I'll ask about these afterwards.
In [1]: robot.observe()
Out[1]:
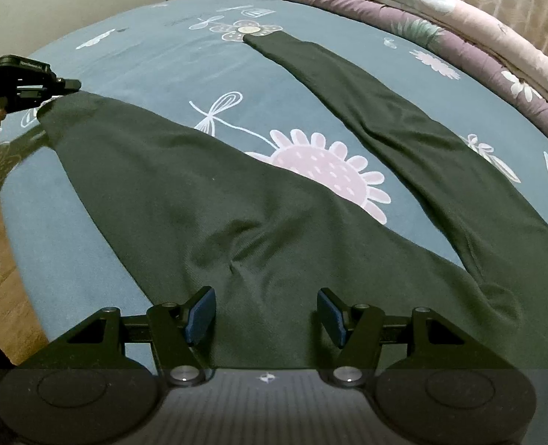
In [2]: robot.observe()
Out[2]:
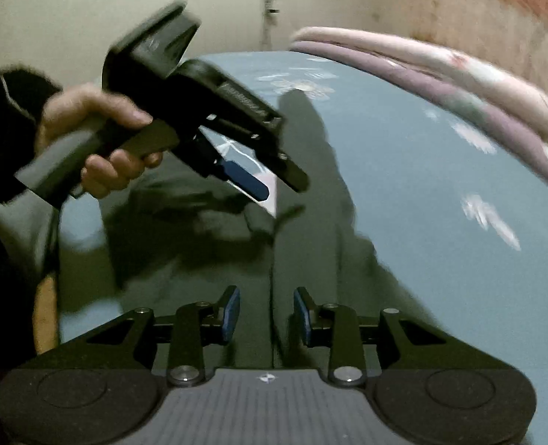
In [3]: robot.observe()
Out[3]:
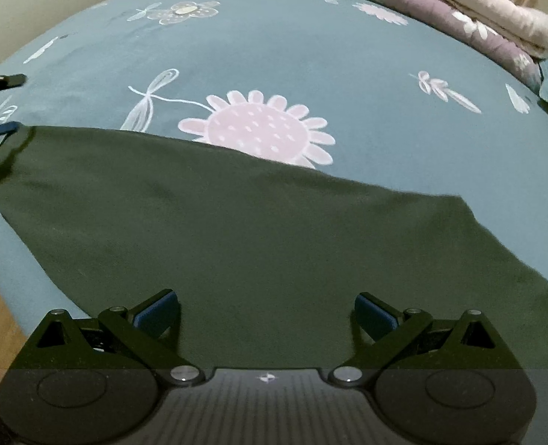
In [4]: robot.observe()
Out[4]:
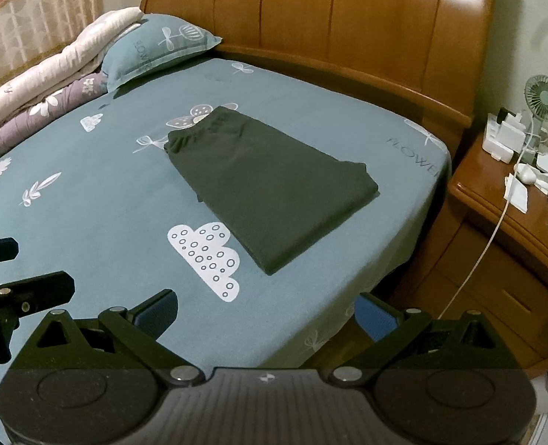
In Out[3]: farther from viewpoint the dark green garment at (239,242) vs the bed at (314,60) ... The bed
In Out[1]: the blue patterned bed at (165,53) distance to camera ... 413mm
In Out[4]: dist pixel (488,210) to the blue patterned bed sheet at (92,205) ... 703mm
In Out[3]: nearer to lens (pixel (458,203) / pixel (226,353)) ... Pixel (226,353)
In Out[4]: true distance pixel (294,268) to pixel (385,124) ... 442mm
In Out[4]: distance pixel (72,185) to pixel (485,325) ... 621mm
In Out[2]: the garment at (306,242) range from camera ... 190mm
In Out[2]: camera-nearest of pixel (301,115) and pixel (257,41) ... Pixel (301,115)
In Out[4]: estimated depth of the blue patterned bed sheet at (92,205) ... 407mm
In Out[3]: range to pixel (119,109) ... 269mm
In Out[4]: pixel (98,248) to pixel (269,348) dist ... 279mm
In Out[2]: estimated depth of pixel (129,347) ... 61mm
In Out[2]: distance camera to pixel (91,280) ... 166mm
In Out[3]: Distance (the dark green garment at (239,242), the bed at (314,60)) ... 295mm
